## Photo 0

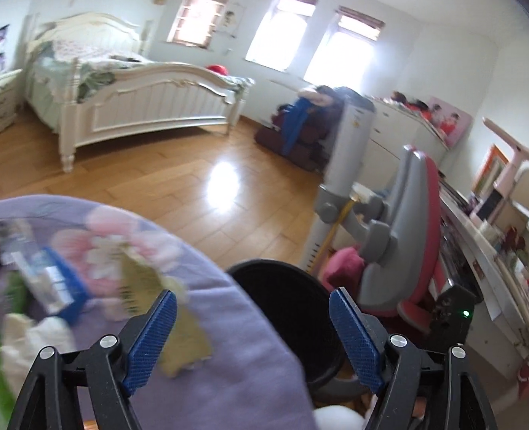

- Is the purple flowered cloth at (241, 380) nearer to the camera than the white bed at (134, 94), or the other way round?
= purple flowered cloth
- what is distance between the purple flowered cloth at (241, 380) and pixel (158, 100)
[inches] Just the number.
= 71.8
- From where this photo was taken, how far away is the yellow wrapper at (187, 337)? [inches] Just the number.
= 6.8
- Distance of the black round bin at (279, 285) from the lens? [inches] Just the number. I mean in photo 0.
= 19.8
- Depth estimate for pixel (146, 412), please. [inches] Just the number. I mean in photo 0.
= 4.7
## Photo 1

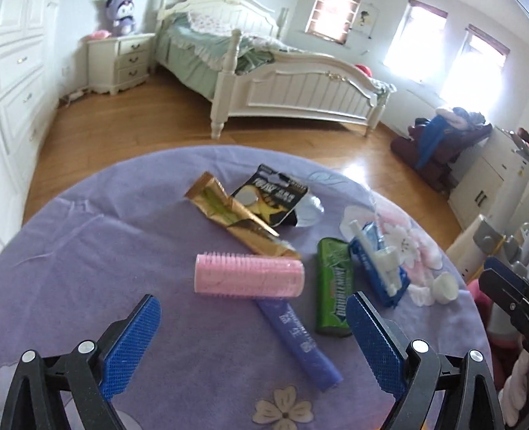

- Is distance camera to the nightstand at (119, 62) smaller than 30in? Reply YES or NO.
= NO.
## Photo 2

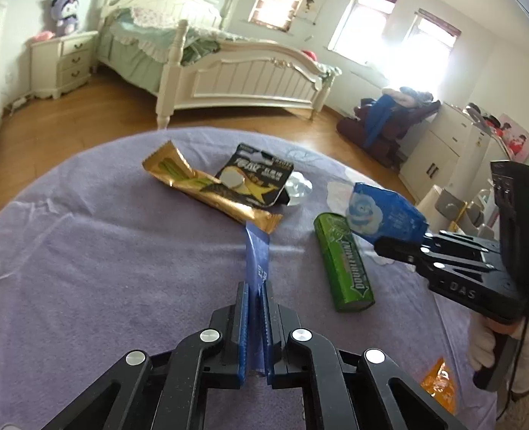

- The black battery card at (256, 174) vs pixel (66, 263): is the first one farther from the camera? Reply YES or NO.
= YES.
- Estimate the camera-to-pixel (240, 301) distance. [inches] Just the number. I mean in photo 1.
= 6.2
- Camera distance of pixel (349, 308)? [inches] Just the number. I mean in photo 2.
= 5.9
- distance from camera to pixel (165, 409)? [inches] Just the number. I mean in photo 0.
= 5.1
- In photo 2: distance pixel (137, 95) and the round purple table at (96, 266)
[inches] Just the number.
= 82.1
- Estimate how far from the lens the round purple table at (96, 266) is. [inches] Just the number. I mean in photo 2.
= 4.1
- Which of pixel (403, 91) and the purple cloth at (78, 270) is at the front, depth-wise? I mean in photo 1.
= purple cloth at (78, 270)
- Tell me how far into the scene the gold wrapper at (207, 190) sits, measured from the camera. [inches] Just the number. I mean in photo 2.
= 6.7
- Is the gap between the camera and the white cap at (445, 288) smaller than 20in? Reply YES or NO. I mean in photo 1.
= YES.
